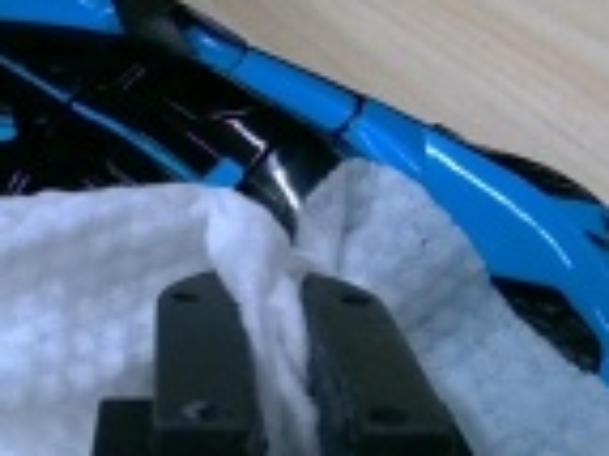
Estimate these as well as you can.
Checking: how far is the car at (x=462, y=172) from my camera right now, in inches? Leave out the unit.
4.6
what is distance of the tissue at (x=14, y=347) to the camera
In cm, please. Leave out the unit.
10.8
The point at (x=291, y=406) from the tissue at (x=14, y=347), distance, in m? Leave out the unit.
0.038
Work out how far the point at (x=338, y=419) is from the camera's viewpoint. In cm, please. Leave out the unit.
7.9
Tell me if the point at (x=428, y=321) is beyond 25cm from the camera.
No
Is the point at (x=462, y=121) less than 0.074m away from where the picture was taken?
No
